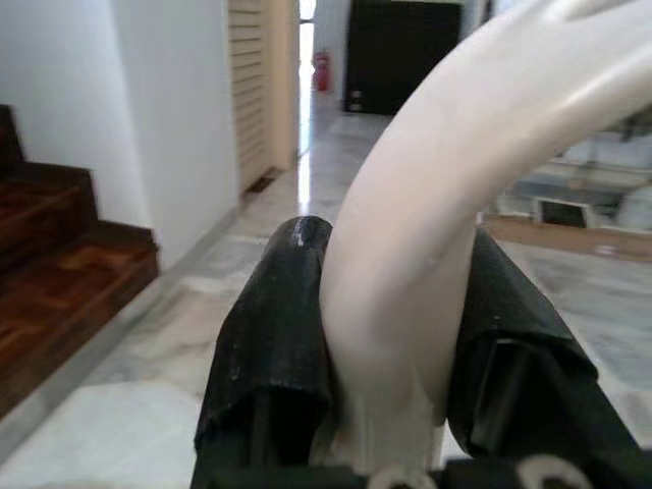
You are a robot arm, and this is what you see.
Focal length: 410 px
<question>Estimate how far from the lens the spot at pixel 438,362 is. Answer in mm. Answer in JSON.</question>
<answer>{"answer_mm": 61}</answer>
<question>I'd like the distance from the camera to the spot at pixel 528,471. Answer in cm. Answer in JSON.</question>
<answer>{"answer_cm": 6.2}</answer>
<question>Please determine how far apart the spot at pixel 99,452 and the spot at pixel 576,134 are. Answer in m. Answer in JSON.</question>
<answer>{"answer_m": 1.019}</answer>
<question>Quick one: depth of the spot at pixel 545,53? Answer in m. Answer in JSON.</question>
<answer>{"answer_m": 0.057}</answer>
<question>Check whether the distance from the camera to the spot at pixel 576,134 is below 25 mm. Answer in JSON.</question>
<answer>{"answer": false}</answer>
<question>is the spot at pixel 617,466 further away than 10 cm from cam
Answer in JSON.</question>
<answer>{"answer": false}</answer>
